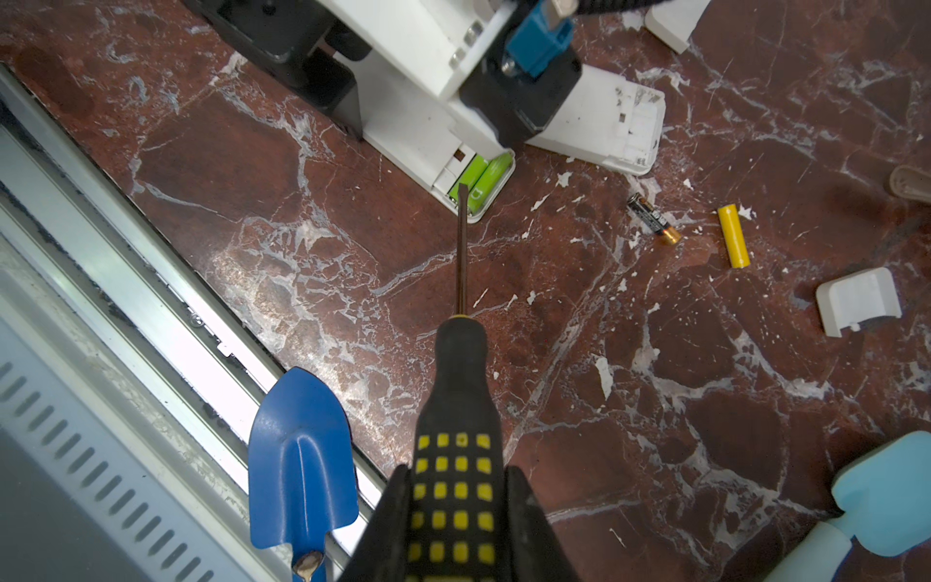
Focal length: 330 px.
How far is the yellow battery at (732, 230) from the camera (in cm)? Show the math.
True size ≈ 4.3 cm
Edge pixels: (726, 205), (741, 267)
Size in pixels = √((741 - 726)² + (267 - 205)²) = 64 px
Distance from the camera = focal length × true size / size in pixels = 330 × 4.3 / 64 = 22.2 cm
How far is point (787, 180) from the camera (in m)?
0.25
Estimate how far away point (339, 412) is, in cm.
21.2
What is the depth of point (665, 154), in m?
0.24
